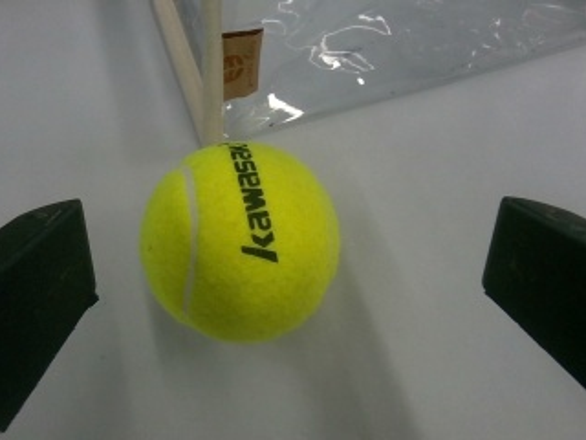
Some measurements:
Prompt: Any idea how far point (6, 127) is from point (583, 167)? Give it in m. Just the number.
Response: 0.281

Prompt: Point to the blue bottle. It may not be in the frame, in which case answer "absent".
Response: absent

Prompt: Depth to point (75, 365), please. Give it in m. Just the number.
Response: 0.150

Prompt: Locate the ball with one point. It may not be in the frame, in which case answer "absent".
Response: (238, 241)

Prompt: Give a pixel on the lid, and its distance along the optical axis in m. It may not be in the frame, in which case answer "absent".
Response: absent

